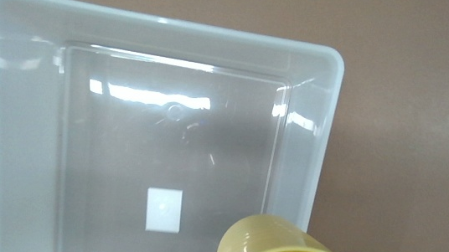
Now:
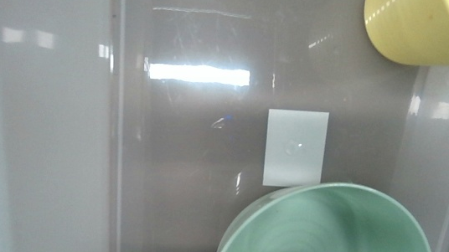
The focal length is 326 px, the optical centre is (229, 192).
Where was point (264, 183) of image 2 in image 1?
[146, 228]
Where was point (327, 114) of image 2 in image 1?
[181, 191]
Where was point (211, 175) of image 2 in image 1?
[115, 222]
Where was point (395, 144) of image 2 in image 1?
[221, 208]
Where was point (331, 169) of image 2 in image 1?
[185, 221]
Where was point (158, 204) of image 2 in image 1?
[83, 238]
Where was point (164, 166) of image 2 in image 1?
[87, 216]
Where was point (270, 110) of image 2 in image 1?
[149, 188]
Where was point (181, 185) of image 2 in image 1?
[97, 227]
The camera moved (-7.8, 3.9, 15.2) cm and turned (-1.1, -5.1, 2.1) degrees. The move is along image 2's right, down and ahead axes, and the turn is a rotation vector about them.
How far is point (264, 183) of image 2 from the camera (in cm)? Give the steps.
Same point in image 1: (146, 228)
Lens distortion: small
Without the rotation = (146, 228) rotated by (1.1, 5.1, -2.1) degrees = (178, 224)
Disparity in x = 178 - 264 = -86 px
Pixels from centre = 178 - 229 = -51 px
Depth = (focal length * move right - pixels from centre * move ahead) / disparity = (326 * (-7.8) - (-51) * 15.2) / (-86) = (-2542.8 - (-775.2)) / (-86) = -1767.6 / (-86) = 20.6 cm
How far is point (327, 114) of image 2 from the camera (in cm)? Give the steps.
Same point in image 1: (181, 191)
Lens distortion: small
Without the rotation = (181, 191) rotated by (1.1, 5.1, -2.1) degrees = (210, 186)
Disparity in x = 210 - 327 = -117 px
Pixels from centre = 210 - 229 = -19 px
Depth = (focal length * move right - pixels from centre * move ahead) / disparity = (326 * (-7.8) - (-19) * 15.2) / (-117) = (-2542.8 - (-288.8)) / (-117) = -2254 / (-117) = 19.3 cm
